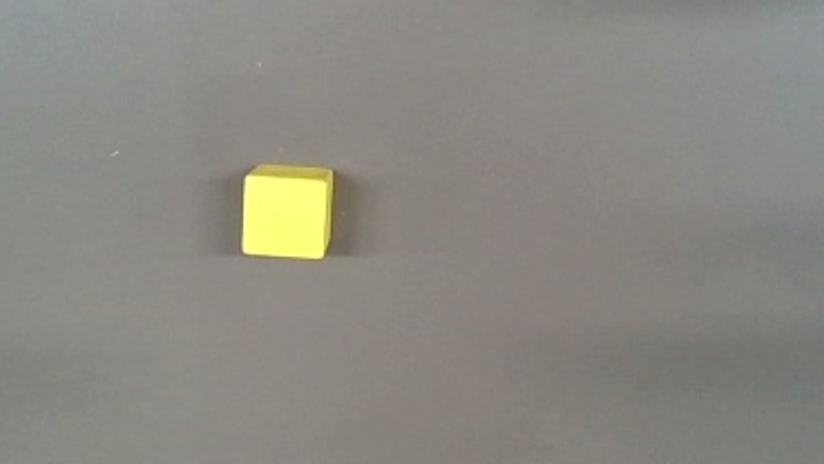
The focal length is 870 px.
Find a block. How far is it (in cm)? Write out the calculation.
Position in the image: (289, 213)
Endpoints: (242, 209), (334, 214)
Size in the image = sqrt((334 - 242)**2 + (214 - 209)**2) = 92 px
Physical size ~ 5.4 cm
Depth = focal length * physical size / size in the image = 870 * 5.4 / 92 = 51.1 cm
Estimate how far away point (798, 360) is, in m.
0.578
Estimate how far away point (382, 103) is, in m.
0.553
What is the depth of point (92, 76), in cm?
55.6
